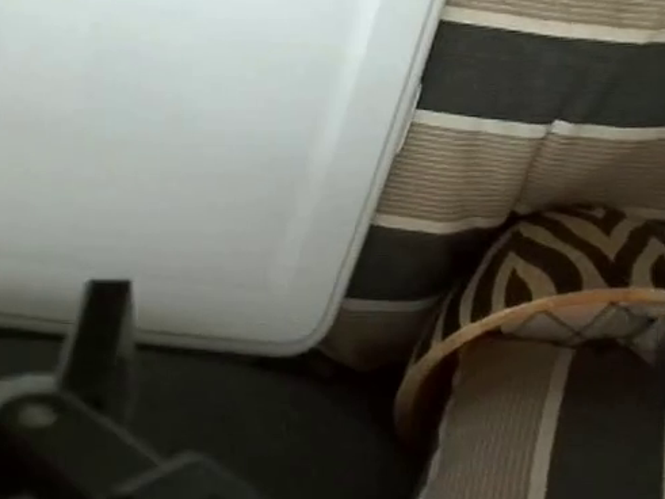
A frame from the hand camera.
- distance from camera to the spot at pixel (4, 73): 0.61 m.
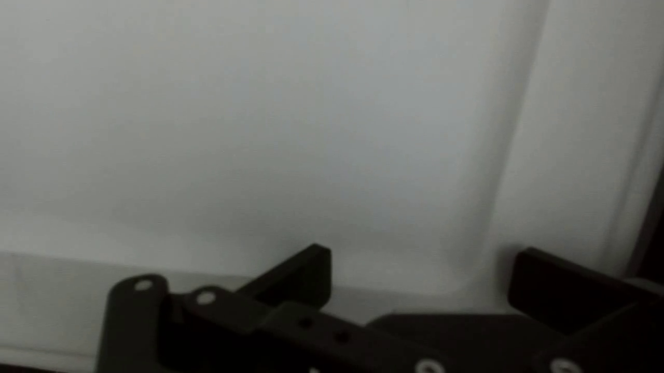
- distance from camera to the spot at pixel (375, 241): 0.15 m.
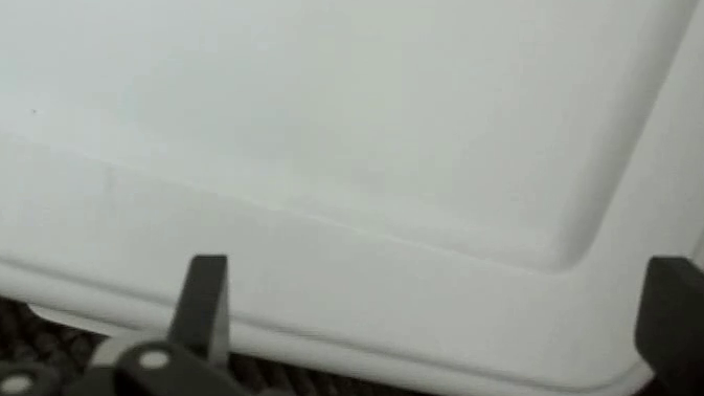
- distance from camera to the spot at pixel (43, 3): 0.22 m.
